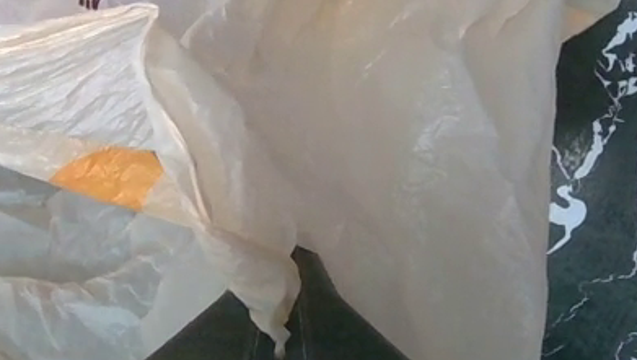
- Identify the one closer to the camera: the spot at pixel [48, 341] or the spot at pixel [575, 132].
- The spot at pixel [48, 341]
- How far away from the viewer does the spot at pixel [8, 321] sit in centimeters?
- 19.2 cm
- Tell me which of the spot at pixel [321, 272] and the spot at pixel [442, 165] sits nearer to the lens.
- The spot at pixel [321, 272]
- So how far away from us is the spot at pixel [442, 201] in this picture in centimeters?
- 16.5 cm
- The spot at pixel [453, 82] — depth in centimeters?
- 16.5 cm
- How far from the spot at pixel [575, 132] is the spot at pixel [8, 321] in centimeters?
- 22.4 cm
